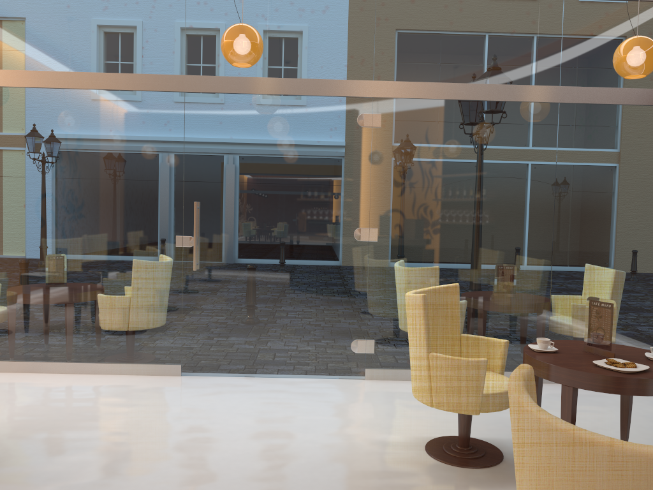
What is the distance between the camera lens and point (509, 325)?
5064 mm

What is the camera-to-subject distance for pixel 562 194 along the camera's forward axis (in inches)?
197

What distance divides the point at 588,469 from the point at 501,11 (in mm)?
4550

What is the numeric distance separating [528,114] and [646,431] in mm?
2693

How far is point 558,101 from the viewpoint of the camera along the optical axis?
16.3ft

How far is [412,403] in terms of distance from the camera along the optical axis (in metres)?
4.45

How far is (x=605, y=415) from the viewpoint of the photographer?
4281mm

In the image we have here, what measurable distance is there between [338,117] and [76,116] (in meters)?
2.27

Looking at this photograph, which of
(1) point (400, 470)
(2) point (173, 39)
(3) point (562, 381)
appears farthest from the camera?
(2) point (173, 39)

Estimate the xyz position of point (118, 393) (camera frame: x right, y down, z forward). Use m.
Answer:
(-1.66, 1.18, 4.52)

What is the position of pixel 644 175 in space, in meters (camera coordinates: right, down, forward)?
(2.82, -0.61, 5.01)

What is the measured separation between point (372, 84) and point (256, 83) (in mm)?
1009

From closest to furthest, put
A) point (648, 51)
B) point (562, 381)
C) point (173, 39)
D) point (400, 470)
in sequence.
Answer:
point (562, 381)
point (400, 470)
point (648, 51)
point (173, 39)

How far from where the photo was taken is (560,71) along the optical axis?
195 inches

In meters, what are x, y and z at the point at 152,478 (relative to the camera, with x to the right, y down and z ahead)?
(-0.95, 1.28, 3.09)

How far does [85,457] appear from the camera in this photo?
3.33 metres

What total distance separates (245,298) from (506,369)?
2.42 metres

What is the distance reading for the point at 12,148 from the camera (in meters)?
4.92

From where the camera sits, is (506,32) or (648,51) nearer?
(648,51)

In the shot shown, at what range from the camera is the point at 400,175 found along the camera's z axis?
498 cm

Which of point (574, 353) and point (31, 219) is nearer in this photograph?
point (574, 353)

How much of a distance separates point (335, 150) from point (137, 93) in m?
1.79

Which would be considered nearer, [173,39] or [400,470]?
[400,470]
